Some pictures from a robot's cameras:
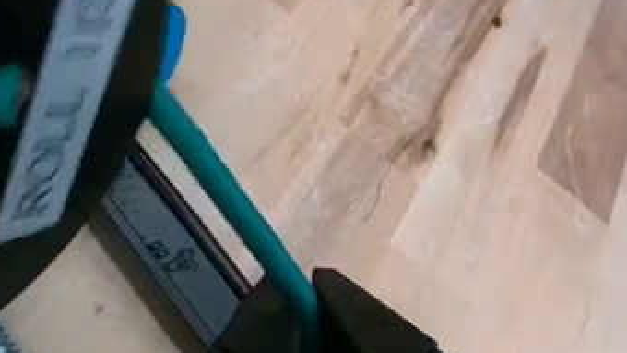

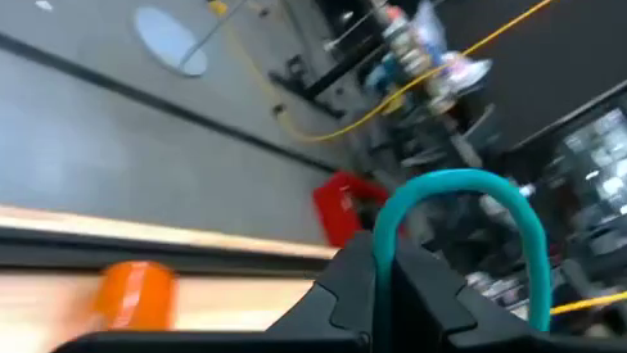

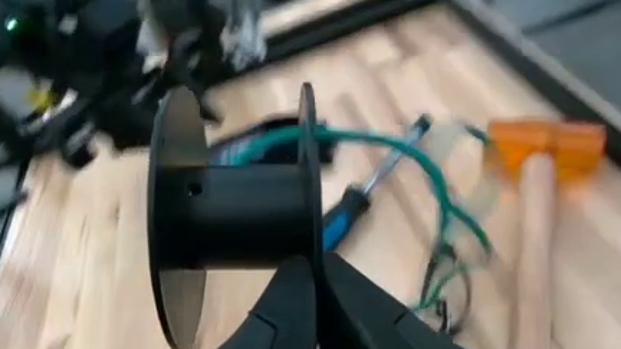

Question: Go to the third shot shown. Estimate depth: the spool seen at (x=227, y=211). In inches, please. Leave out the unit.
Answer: 4.8

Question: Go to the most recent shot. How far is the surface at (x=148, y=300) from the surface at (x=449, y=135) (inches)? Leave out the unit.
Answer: 15.3

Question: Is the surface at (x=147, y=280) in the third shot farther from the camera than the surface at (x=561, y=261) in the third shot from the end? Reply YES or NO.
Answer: YES.

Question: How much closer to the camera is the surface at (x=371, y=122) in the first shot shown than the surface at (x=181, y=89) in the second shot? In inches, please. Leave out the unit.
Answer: 64.5

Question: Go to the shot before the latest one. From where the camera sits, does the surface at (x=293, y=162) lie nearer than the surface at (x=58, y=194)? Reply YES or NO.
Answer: NO.

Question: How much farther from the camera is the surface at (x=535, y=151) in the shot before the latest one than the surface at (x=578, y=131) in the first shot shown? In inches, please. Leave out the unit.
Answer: 114.2

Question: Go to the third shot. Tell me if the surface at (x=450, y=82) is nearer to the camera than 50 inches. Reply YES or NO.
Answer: YES.

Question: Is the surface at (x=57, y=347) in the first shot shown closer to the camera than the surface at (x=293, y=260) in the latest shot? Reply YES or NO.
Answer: NO.

